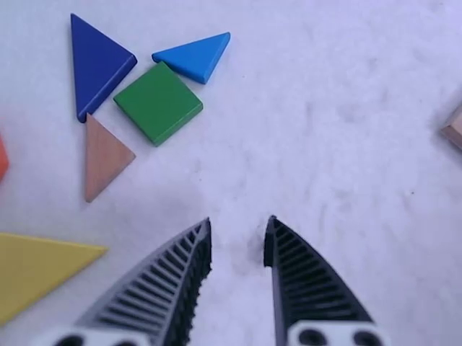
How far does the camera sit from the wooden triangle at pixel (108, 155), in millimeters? 178 millimeters or so.
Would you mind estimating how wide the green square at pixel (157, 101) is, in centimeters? I'd put it at 3.6 centimeters.
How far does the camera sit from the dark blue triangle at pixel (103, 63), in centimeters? Depth: 18.9 centimeters.
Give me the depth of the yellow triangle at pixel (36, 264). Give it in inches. Around 6.5 inches.
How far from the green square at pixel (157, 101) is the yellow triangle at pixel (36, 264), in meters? That's roughly 0.105 meters.
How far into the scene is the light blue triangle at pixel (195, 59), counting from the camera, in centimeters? Depth: 19.1 centimeters.
